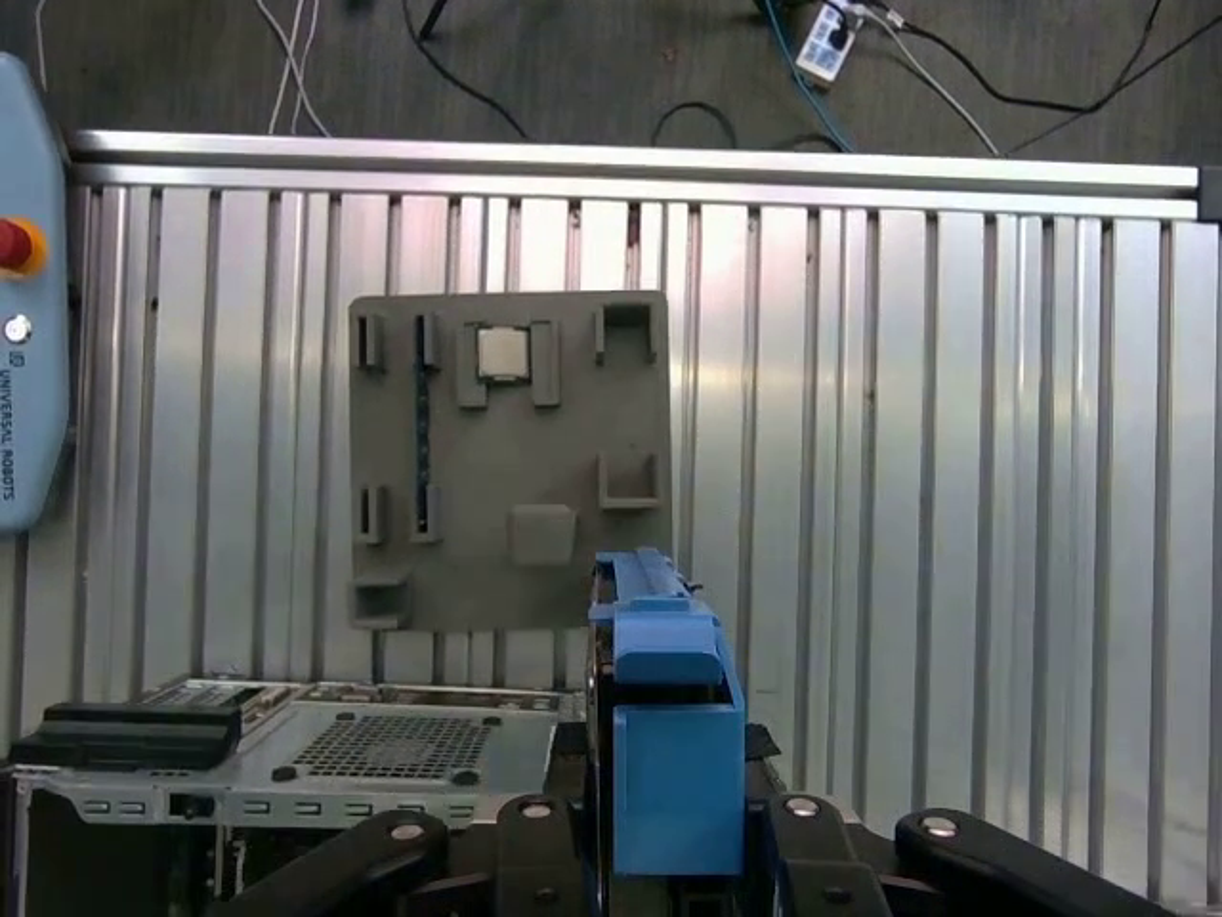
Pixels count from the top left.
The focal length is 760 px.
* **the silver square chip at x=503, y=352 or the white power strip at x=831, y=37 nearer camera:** The silver square chip.
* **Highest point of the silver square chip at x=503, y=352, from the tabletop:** 0.02 m.
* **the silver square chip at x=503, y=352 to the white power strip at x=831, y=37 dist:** 1.20 m.
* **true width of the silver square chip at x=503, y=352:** 0.03 m.
